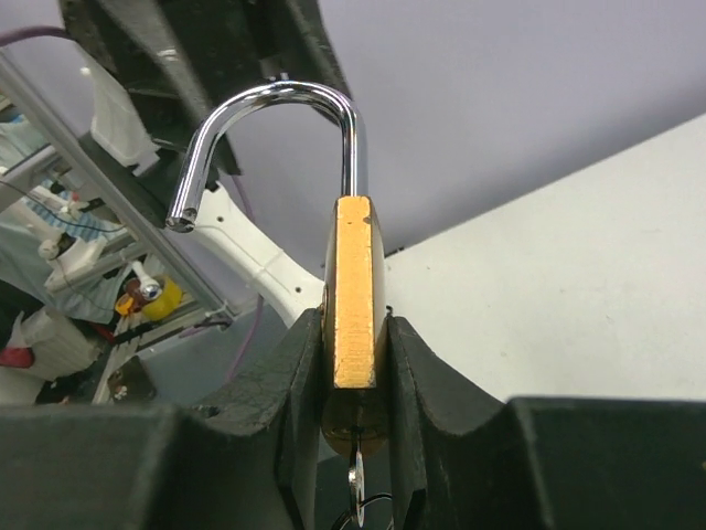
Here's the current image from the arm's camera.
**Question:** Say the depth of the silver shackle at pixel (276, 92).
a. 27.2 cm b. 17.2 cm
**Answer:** b

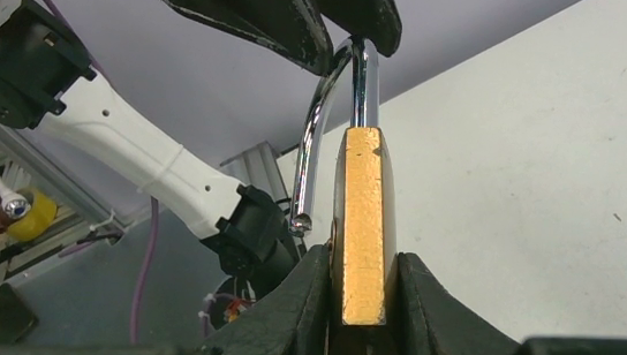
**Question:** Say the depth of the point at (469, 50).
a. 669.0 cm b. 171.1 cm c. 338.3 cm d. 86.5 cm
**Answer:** d

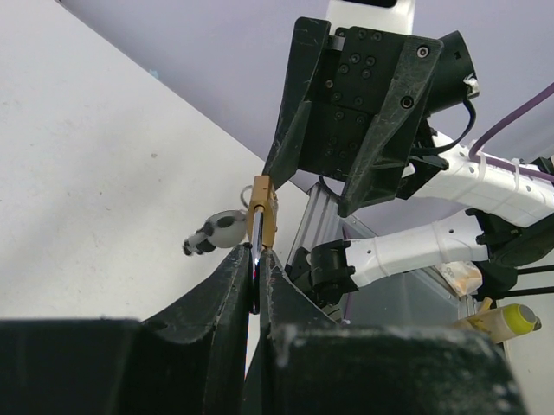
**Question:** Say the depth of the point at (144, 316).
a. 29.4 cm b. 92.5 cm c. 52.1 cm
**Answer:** c

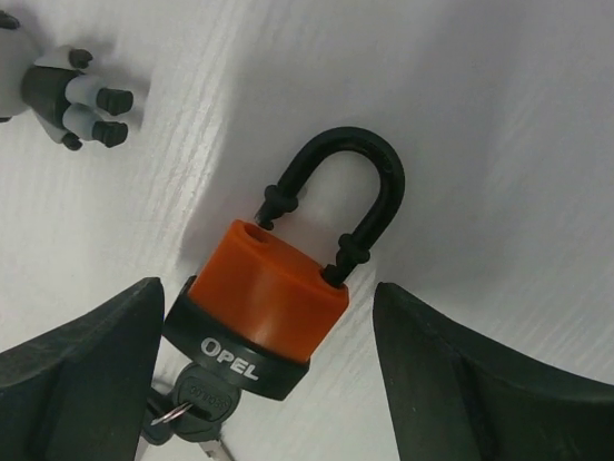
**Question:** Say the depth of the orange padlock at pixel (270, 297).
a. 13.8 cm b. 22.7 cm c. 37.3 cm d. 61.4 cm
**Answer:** a

